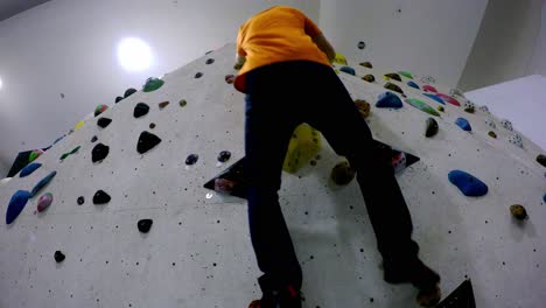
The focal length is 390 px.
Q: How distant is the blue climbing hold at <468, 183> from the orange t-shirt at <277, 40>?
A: Somewhere around 1.14 metres.
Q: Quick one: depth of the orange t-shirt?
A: Close to 1.66 metres.
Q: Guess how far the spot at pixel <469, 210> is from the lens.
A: Around 1.82 metres.
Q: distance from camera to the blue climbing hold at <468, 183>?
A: Roughly 1.87 metres from the viewpoint.
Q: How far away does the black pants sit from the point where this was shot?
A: The depth is 1.60 metres.
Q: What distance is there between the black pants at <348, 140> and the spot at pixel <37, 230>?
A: I get 1.93 metres.
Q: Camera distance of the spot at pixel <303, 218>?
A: 1.84 metres or so.
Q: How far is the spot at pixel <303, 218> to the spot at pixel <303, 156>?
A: Close to 0.33 metres.
